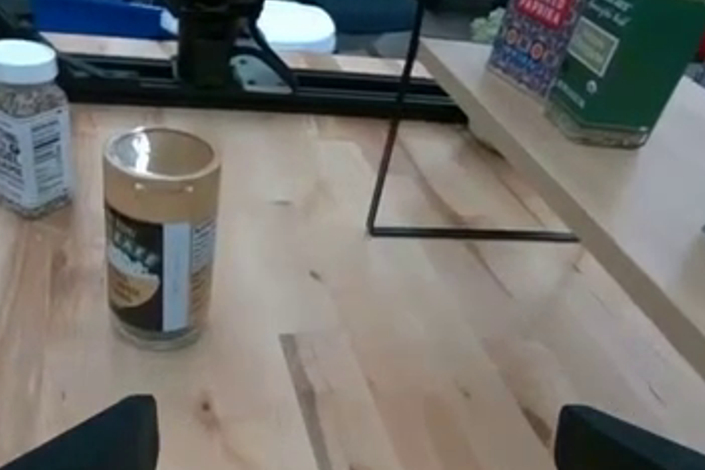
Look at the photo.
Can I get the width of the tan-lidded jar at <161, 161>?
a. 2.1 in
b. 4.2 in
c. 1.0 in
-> a
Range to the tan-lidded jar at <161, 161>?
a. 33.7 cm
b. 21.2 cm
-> a
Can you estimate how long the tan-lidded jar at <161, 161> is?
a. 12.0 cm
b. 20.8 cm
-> a
